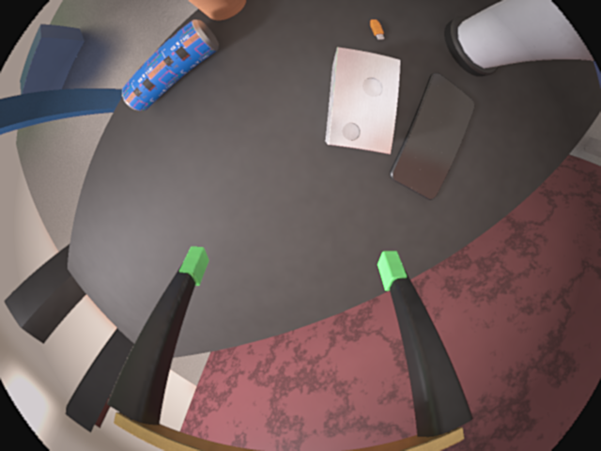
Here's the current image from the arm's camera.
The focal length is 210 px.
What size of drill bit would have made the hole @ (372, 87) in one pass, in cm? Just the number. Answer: 1.8
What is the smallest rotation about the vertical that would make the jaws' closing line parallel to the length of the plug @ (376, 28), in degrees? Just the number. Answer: 72
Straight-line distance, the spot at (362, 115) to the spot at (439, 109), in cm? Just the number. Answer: 12.8
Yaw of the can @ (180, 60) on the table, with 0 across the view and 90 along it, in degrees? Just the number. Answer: 26
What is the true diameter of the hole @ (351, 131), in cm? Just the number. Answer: 1.6
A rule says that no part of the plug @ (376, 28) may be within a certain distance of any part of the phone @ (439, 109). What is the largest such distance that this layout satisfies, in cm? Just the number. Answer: 7.1
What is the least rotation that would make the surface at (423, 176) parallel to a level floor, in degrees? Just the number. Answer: 0
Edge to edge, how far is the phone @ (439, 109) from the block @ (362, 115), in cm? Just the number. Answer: 3.1
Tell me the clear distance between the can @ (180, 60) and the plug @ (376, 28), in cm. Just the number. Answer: 18.1
